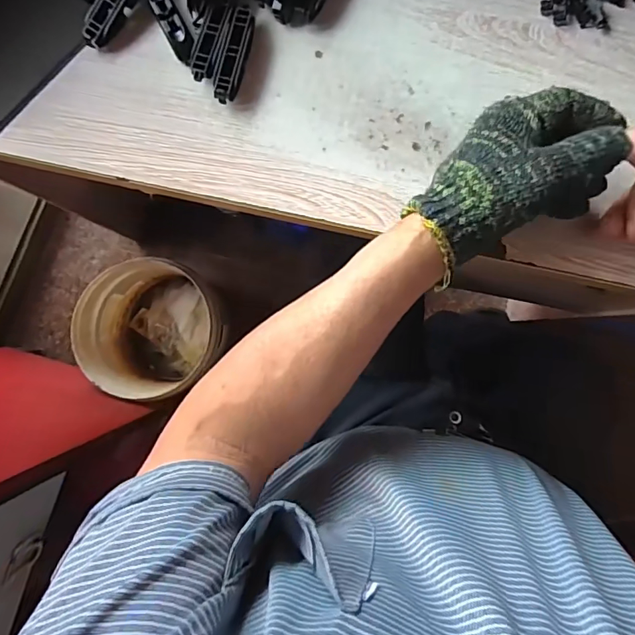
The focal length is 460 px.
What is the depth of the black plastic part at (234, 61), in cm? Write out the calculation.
Endpoints: (246, 7), (221, 104)
Actual size ≈ 8.2 cm
Apparent size = √((246 − 221)² + (104 − 7)²) = 100 px
Distance = focal length × actual size ÷ apparent size = 460 × 8.2 ÷ 100 = 37.7 cm
